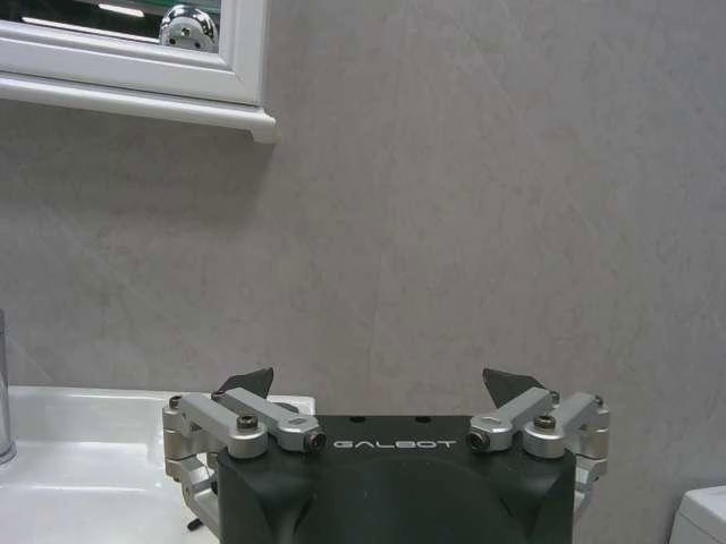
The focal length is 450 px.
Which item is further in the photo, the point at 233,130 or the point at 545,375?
the point at 545,375

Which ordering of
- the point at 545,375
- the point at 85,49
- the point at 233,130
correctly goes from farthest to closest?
the point at 545,375
the point at 233,130
the point at 85,49

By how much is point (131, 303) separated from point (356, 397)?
0.342 metres

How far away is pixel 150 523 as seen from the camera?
1.632ft

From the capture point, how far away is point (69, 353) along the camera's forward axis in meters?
0.597

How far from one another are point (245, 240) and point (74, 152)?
0.236 m

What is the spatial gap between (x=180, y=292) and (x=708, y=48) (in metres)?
0.812

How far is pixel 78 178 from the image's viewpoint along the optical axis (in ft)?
1.829

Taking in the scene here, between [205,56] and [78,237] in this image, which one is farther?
[78,237]

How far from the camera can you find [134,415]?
23.97 inches

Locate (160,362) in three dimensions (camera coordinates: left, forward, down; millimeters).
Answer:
(275, 615, 123)

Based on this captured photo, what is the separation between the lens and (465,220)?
2.053 feet

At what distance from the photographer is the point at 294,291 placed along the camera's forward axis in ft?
2.026

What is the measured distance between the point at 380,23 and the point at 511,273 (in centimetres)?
38.4

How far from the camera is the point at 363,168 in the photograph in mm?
596

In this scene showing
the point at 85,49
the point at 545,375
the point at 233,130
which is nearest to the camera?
the point at 85,49

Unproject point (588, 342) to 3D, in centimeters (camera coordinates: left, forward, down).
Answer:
(-35.6, 68.4, 10.7)

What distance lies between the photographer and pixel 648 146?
639 millimetres

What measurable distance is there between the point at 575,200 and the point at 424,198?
22.4cm

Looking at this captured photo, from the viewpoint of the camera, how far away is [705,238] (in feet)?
2.216

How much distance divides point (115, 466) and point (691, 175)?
0.907 meters

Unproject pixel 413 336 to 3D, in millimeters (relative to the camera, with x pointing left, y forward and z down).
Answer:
(-81, 649, 90)

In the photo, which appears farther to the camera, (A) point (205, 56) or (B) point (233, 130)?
(B) point (233, 130)
